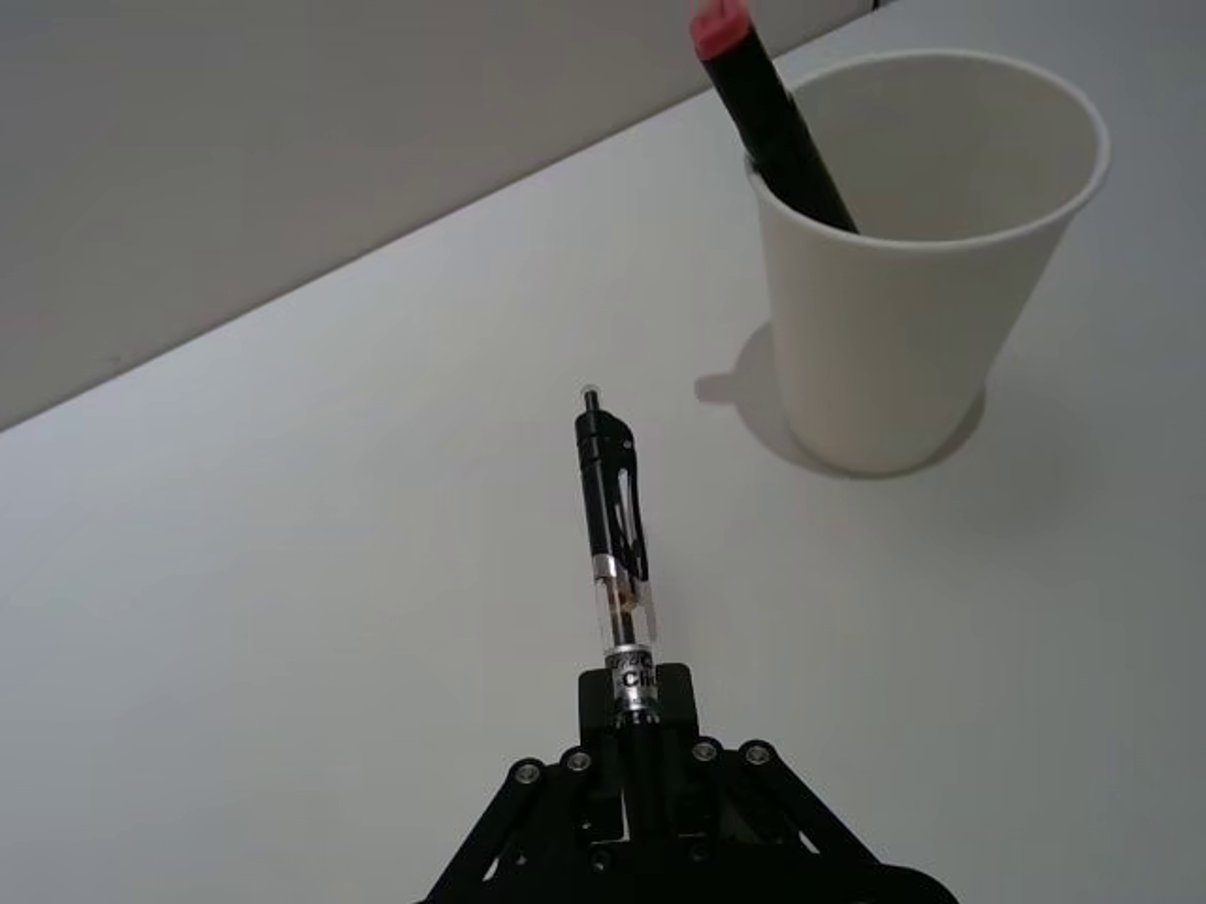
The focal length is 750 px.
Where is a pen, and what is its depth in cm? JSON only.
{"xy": [777, 140], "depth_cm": 18.2}
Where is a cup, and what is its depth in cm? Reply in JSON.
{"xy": [965, 159], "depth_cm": 22.3}
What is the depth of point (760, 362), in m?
0.300
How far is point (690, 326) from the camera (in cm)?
31.6
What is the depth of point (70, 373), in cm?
34.1
